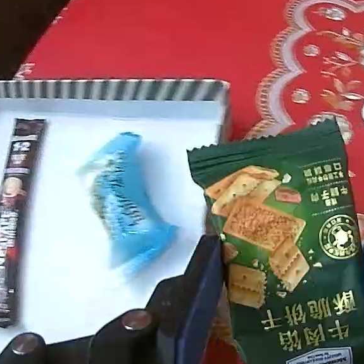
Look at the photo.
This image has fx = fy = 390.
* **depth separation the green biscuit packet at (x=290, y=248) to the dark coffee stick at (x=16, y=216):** 12.5cm
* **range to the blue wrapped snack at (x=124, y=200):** 20.6cm
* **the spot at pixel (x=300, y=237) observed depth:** 11.6cm
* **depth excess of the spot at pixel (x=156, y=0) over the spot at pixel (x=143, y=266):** 10.6cm
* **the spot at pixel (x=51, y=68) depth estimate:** 31.0cm
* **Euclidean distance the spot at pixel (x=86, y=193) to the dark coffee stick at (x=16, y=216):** 5.1cm
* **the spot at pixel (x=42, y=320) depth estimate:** 21.8cm
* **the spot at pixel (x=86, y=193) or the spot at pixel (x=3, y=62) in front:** The spot at pixel (x=86, y=193)
